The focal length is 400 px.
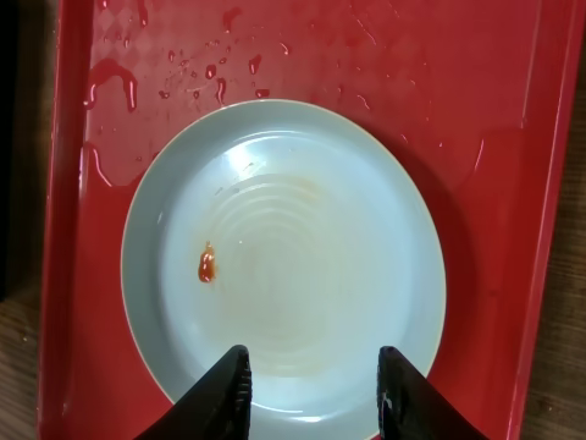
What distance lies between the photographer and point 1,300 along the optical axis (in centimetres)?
32.8

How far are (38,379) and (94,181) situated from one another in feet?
0.492

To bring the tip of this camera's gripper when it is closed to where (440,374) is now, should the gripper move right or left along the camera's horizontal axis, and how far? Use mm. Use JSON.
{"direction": "right", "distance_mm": 67}

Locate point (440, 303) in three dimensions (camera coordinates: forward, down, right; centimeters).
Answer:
(17.8, 3.8, 6.8)

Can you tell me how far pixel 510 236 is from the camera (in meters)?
0.175

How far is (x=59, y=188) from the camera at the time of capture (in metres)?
0.280

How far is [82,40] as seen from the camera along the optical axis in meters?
0.275

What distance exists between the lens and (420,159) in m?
0.190

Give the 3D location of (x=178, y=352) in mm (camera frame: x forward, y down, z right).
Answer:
(248, 82, -70)

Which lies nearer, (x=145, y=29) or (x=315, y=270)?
(x=315, y=270)

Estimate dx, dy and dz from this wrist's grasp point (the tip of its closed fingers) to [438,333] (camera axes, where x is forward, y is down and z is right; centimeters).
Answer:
(8.3, 1.7, 6.2)

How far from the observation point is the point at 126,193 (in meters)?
0.268

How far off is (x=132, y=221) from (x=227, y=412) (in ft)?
0.623

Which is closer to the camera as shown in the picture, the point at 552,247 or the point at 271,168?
the point at 552,247

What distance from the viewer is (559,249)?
16.8 centimetres

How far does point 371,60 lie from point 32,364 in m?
0.335

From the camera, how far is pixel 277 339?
0.222 m

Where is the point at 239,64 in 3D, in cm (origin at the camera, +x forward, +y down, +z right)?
(23.0, -9.0, -3.0)

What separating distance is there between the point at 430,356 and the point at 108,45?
27.5 centimetres

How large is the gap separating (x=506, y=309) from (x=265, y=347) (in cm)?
12.7

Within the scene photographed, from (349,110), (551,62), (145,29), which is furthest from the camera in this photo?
(145,29)

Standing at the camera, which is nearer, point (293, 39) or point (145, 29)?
point (293, 39)

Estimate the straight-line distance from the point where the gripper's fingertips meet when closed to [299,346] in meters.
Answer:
0.126

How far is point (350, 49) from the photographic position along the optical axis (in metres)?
0.203

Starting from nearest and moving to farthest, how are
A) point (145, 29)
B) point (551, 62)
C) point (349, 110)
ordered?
1. point (551, 62)
2. point (349, 110)
3. point (145, 29)

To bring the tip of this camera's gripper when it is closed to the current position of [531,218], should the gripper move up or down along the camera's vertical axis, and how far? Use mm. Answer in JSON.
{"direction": "up", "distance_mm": 35}
